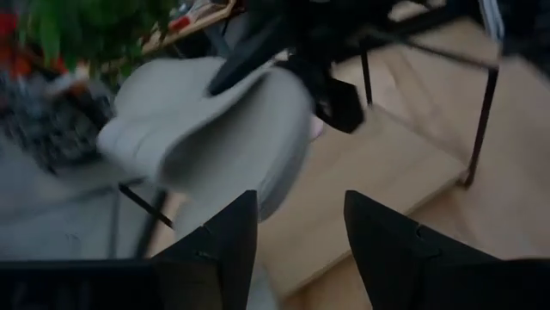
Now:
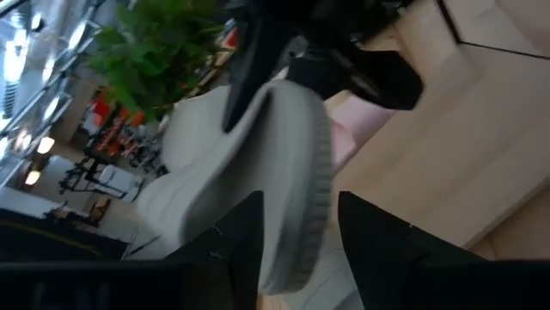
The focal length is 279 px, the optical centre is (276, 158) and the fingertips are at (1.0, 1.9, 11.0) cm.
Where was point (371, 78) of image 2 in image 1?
[329, 100]
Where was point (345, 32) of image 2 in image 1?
[328, 56]
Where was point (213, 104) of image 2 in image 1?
[194, 70]
